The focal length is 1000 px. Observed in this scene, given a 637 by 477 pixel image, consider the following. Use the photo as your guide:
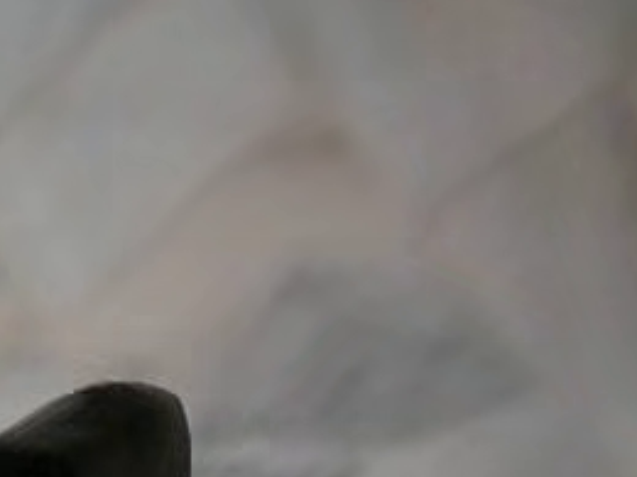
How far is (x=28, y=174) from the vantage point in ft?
2.696

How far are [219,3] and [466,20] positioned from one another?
199 millimetres

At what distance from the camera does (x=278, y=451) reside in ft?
2.237

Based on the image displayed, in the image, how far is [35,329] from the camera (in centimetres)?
77.2

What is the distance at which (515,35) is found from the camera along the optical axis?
79.0 centimetres

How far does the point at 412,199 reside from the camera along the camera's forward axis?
0.739 m

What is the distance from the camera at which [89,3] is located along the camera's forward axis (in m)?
0.856

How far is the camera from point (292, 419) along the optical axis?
686mm

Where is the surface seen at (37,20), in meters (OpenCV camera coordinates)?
(-0.223, -0.172, 0.860)

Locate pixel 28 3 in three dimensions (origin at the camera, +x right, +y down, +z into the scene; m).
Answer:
(-0.232, -0.187, 0.866)

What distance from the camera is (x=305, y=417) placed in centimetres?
68.4

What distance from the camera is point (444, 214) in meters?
0.729

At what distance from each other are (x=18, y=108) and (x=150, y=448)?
0.791 m

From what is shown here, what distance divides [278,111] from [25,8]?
233mm

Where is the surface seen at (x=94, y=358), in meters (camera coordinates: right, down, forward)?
(-0.162, 0.090, 0.746)
